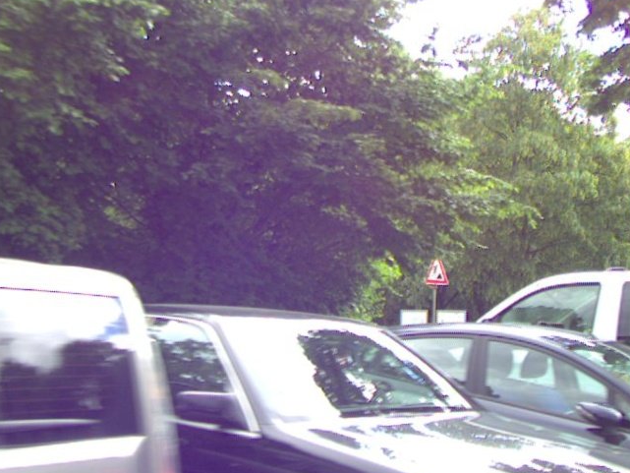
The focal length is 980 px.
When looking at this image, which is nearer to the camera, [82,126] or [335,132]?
[82,126]

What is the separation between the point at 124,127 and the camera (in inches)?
445

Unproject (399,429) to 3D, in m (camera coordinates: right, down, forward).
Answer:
(0.37, 0.82, 4.30)

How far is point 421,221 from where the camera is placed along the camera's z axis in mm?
14172

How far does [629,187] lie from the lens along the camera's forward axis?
157 feet

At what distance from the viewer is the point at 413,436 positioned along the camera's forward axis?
13.2 ft

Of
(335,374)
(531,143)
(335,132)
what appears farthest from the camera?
(531,143)

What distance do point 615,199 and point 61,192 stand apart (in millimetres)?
39334

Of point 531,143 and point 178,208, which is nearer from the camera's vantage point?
point 178,208

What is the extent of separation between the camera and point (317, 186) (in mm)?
15138

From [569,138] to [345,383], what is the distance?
4141 centimetres

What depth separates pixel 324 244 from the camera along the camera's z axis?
16389 mm

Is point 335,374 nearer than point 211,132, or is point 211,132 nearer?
point 335,374

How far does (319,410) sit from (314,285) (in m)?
12.1

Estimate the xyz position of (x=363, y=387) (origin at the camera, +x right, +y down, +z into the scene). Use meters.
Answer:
(0.25, 0.80, 5.34)

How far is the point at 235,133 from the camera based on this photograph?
11.2 metres

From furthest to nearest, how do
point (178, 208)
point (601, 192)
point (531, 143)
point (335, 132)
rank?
point (601, 192), point (531, 143), point (335, 132), point (178, 208)

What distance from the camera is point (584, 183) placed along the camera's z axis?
4431 cm

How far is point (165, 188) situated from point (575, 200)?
3458 cm

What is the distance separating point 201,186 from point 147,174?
3.45 feet

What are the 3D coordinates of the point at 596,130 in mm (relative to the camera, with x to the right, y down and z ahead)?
(12533, -4461, 46625)

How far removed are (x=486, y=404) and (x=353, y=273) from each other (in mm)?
13653

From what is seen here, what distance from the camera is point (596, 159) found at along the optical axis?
45924 mm
